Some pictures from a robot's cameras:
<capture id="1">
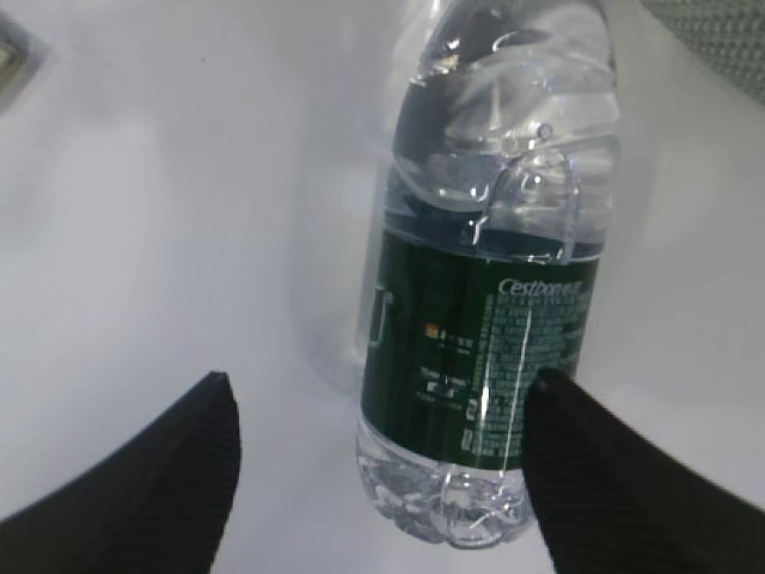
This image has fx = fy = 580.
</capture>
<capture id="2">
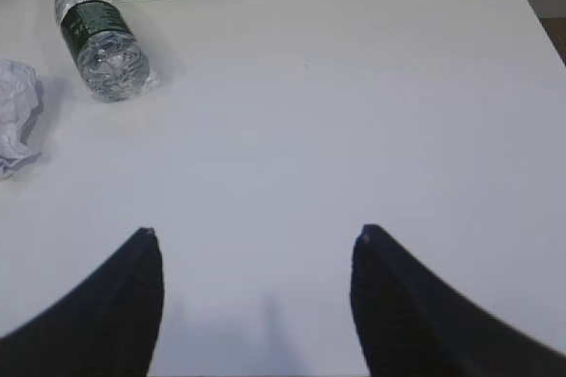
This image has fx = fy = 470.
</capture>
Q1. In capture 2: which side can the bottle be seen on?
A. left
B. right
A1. A. left

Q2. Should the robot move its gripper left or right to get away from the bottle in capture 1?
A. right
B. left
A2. B. left

